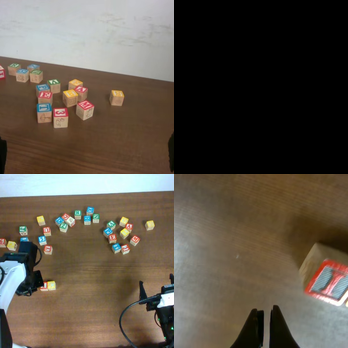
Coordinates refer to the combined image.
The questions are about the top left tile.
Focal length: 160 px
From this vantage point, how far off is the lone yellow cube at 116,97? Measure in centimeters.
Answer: Close to 41.8 centimeters.
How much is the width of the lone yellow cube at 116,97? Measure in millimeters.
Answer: I'd say 36 millimeters.
